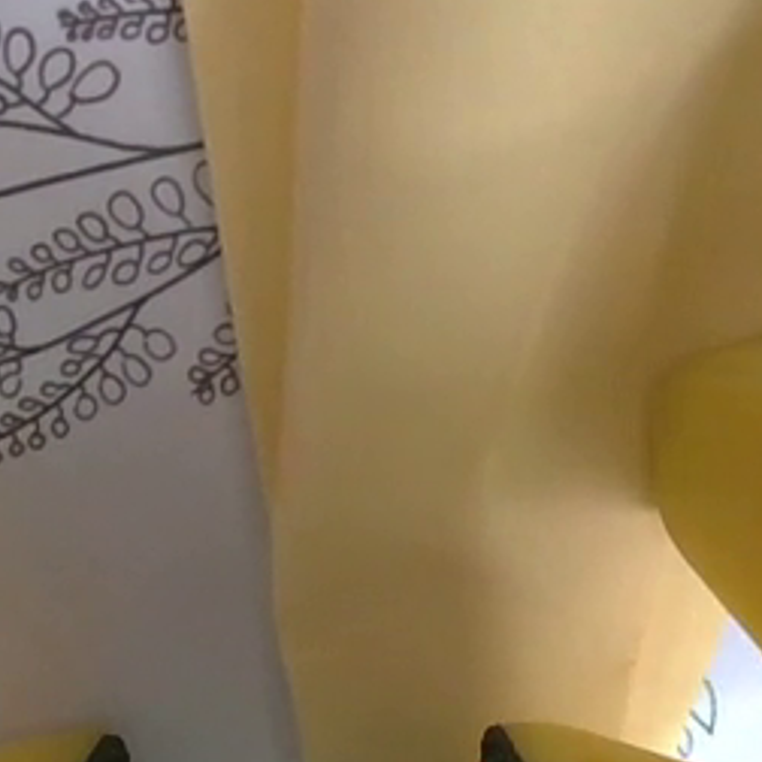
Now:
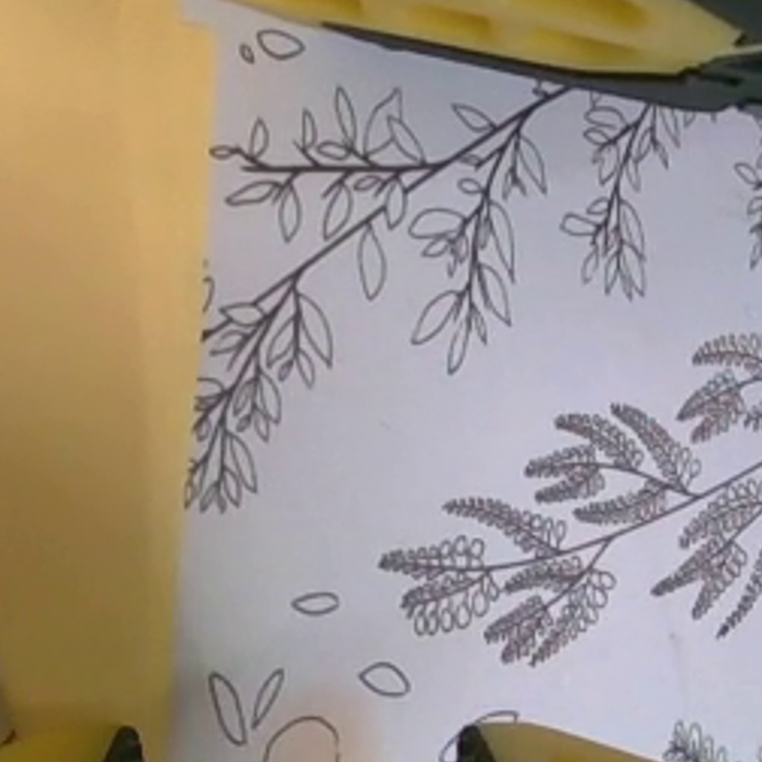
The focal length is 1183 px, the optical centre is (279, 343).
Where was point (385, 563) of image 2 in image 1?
out of view
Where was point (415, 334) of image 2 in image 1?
out of view
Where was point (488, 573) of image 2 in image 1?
out of view
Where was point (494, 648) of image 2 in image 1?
out of view
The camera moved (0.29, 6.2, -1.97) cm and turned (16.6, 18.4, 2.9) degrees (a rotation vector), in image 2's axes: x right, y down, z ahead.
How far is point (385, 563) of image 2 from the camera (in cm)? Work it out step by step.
Same point in image 1: out of view, so can't triangulate
Estimated depth ≈ 12.1 cm
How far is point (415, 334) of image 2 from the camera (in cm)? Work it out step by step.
Same point in image 1: out of view, so can't triangulate
Estimated depth ≈ 12.5 cm
